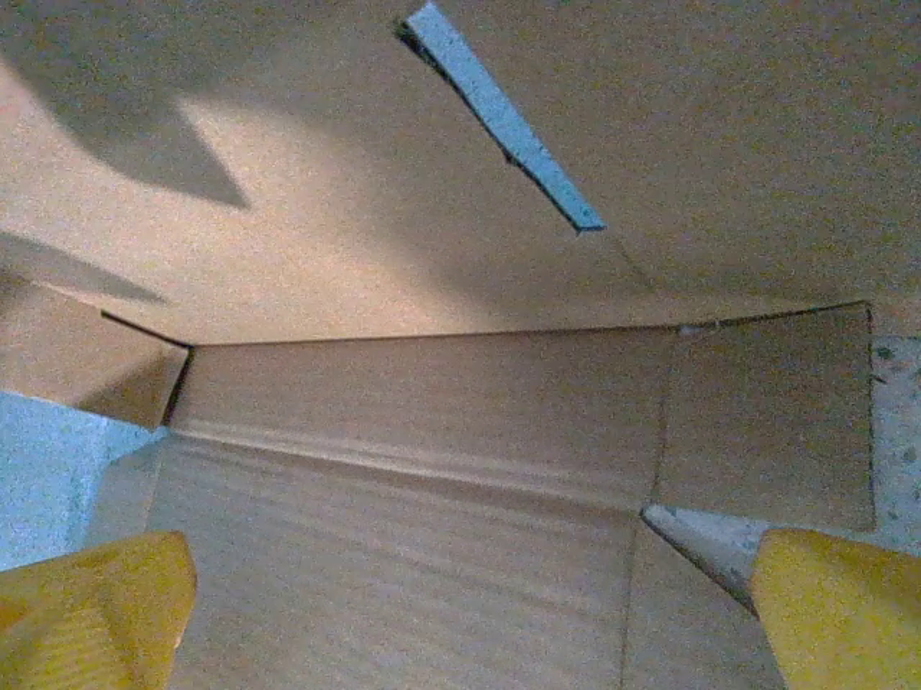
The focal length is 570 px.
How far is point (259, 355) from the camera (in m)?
0.274
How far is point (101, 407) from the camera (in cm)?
28.3
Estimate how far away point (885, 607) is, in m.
0.065
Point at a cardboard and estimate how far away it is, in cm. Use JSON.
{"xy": [65, 355], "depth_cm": 27.1}
